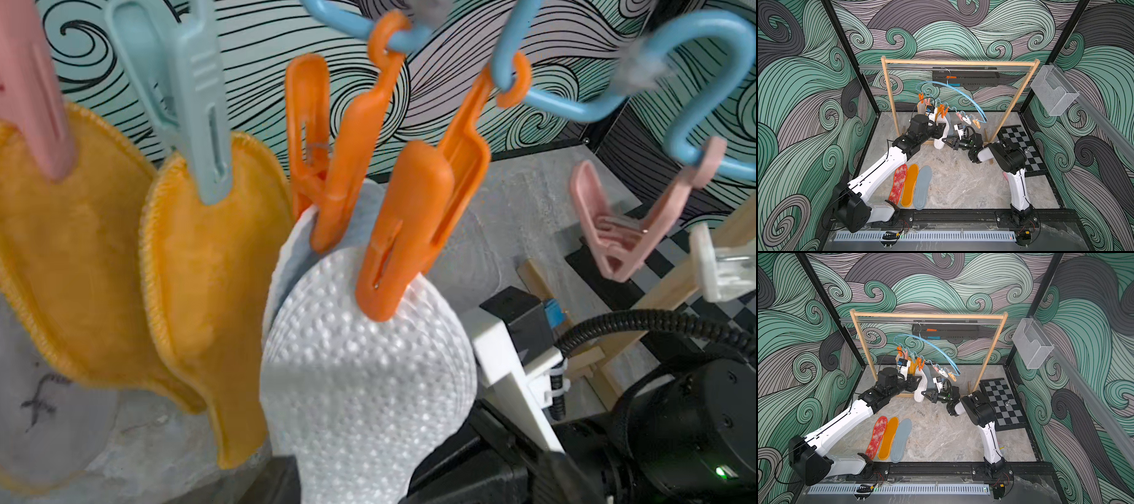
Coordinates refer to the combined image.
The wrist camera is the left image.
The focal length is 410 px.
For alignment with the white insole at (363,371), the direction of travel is left.
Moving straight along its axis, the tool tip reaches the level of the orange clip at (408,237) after 2.5 cm.
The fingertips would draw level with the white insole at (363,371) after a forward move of 4.4 cm.
